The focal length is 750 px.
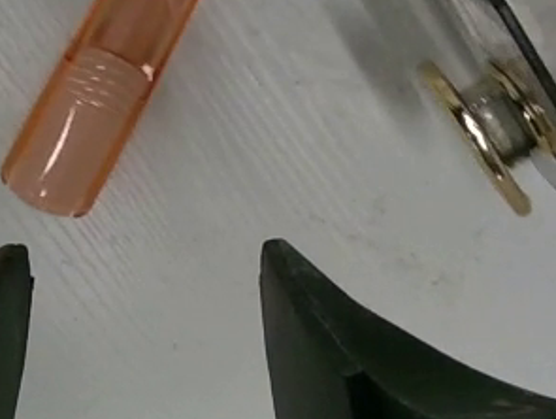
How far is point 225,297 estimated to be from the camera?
23.1cm

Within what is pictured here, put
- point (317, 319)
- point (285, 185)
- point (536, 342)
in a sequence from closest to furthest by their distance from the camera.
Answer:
point (317, 319)
point (285, 185)
point (536, 342)

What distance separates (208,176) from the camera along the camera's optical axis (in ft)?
0.691

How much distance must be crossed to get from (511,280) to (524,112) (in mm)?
88

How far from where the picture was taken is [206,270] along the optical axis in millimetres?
225

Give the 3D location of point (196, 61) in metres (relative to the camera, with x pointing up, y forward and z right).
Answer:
(0.039, 0.195, -0.022)

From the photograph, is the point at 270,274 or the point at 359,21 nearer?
the point at 270,274

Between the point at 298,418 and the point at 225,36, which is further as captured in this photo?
the point at 225,36

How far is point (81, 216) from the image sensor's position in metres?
0.203

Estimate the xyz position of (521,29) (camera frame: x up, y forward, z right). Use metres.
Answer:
(0.030, 0.130, 0.040)

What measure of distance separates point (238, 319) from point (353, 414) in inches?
6.43

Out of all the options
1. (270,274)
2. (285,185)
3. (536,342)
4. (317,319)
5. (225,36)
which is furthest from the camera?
(536,342)

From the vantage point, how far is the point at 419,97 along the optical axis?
0.678 feet

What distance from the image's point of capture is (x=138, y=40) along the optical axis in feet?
0.585

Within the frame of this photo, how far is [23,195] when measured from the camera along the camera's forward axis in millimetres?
194

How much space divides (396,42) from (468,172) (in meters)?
0.045

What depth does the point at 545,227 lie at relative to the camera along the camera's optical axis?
230 mm

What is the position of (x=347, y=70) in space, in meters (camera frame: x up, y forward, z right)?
(0.037, 0.201, 0.018)

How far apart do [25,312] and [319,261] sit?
0.110m

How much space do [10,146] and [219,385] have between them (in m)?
0.104

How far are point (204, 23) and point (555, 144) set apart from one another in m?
0.087

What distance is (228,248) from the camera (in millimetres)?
223
